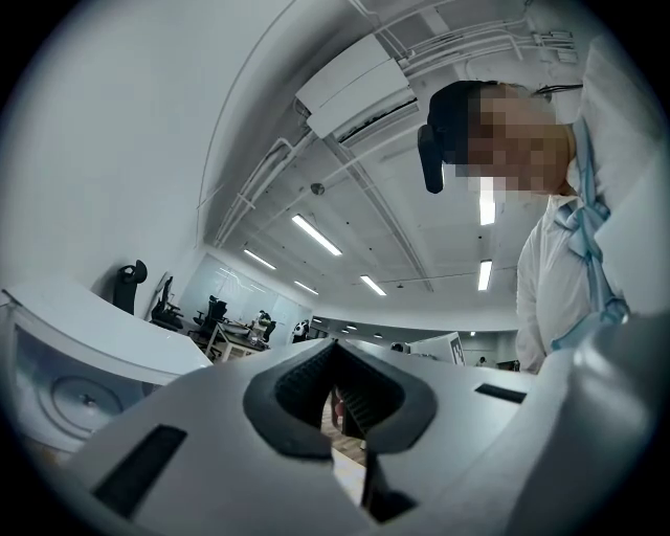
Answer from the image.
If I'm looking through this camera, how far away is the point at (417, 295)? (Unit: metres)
4.555
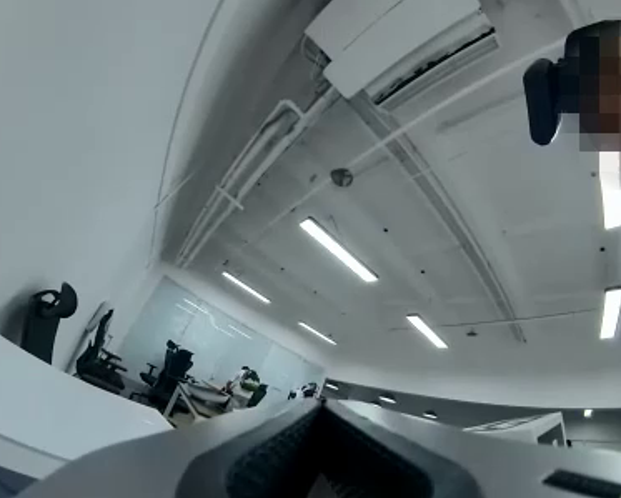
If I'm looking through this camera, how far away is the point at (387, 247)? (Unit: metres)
3.411
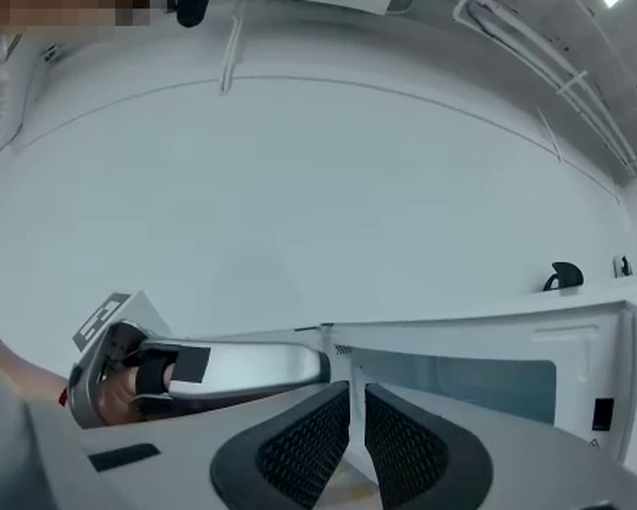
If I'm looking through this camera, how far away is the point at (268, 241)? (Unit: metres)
0.698
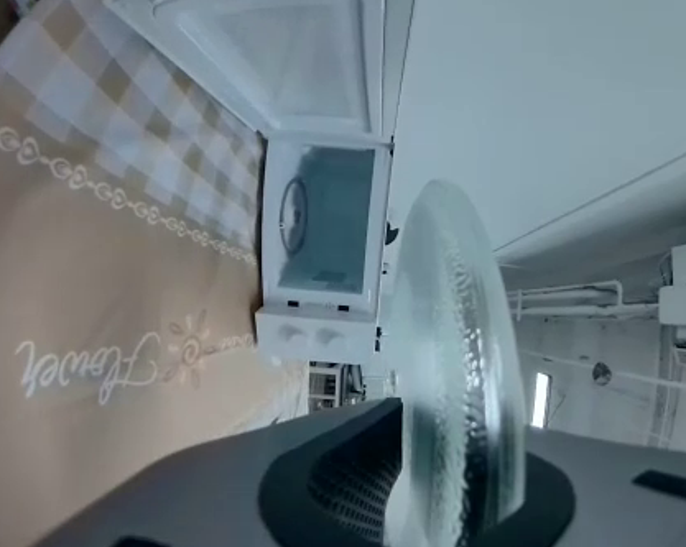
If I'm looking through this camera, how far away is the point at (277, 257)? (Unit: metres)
0.496
